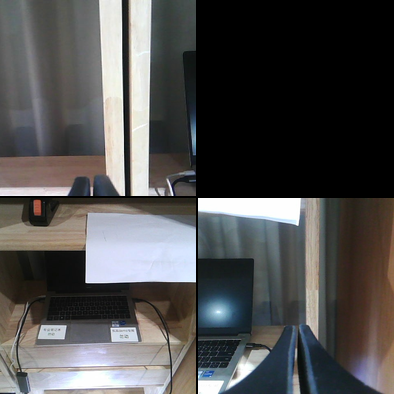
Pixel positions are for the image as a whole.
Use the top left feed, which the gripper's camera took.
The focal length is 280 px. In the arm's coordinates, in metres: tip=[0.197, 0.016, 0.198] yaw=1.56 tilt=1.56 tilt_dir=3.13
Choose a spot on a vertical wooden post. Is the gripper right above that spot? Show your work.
Vertical wooden post: at (113, 103)
Where the gripper would land: (90, 194)
Gap right in the picture ≈ 0.024 m
Gap up in the picture ≈ 0.137 m
Picture right, in the arm's axes = (cos(yaw), sin(yaw)) = (cos(1.56), sin(1.56)) = (0.011, 1.000)
Picture up, in the arm's axes = (-sin(yaw), cos(yaw)) = (-1.000, 0.011)
Move = gap right · picture right + gap up · picture up = 0.024 · (0.011, 1.000) + 0.137 · (-1.000, 0.011) = (-0.137, 0.026) m
New position = tip + move = (0.197, 0.016) + (-0.137, 0.026) = (0.060, 0.042) m
Distance to move = √((-0.137)² + 0.026²) = 0.139 m
Lined up (within 0.02 m)? 0.139 ≥ 0.02, so no
